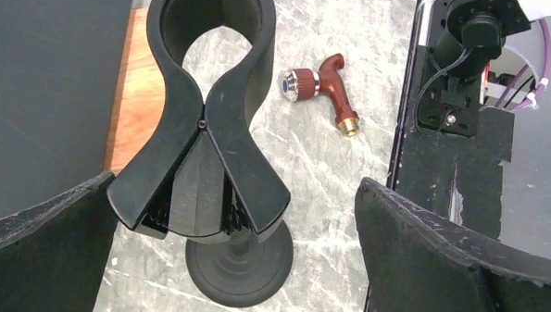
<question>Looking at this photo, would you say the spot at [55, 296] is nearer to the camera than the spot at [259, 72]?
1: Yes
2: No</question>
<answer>1</answer>
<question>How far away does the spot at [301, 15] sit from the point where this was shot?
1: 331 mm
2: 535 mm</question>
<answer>2</answer>
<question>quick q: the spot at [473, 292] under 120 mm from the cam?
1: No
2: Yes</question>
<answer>2</answer>
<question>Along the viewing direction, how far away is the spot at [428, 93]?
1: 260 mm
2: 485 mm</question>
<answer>2</answer>
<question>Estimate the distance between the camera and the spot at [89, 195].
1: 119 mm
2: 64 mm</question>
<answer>1</answer>
